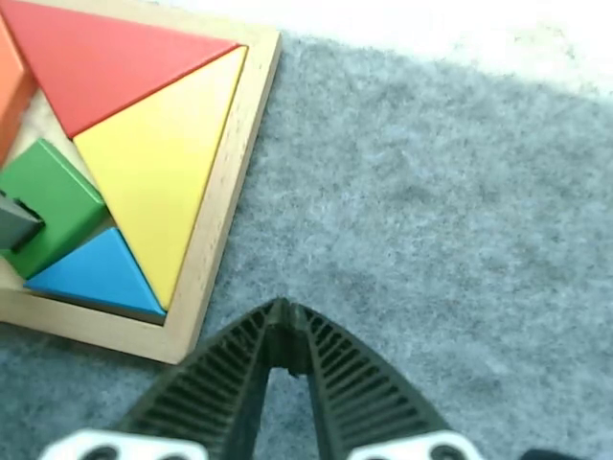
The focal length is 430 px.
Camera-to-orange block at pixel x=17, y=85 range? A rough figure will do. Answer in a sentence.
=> I'd say 6 inches.
